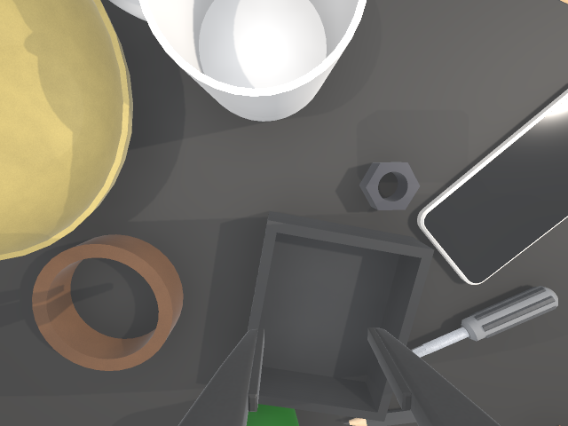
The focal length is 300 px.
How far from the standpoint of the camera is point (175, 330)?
0.23 m

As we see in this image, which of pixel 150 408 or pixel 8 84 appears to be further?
pixel 150 408

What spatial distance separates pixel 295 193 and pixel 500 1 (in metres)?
0.19

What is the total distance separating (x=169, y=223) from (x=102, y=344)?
0.11 m

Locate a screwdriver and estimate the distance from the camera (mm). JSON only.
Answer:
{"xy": [497, 318], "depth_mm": 223}

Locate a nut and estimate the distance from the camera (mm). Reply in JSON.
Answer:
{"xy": [401, 192], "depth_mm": 209}

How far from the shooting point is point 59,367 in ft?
0.79

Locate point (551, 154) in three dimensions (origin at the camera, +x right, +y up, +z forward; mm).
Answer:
(188, 41, 208)

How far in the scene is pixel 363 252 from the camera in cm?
22.4

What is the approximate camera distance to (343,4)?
144 mm

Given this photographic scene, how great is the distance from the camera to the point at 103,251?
0.647ft

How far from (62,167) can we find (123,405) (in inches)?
7.74

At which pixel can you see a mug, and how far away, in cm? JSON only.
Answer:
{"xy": [253, 47], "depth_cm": 19.5}

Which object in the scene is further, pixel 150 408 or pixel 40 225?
pixel 150 408

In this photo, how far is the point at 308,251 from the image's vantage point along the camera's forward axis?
0.22 m

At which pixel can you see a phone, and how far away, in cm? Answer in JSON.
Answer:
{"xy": [504, 198], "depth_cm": 21.3}

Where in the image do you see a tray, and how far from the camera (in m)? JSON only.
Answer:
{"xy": [332, 312], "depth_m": 0.233}

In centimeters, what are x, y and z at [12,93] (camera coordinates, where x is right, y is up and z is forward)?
(-17.9, 7.9, 19.6)

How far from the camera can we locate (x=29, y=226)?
0.613ft

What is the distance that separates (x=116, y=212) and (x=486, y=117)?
0.27 metres

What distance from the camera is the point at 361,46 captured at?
200 millimetres
